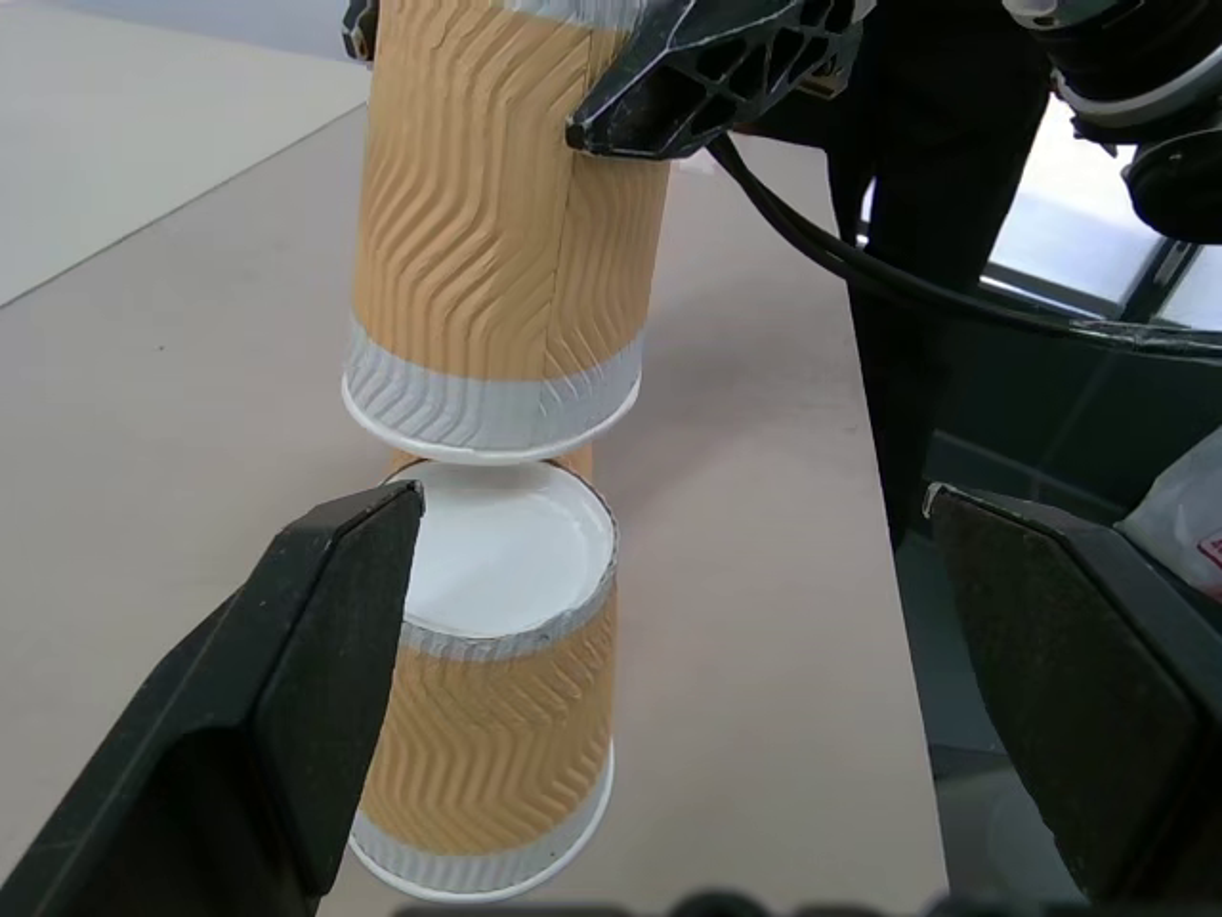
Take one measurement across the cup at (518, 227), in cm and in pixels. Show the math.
Physical span ~ 5.5 cm
Edges: (361, 213), (657, 241)
Apparent span = sqrt((657 - 361)**2 + (241 - 213)**2) = 297 px
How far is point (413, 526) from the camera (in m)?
0.11
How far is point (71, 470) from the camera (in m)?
0.26
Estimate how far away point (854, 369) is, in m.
0.39
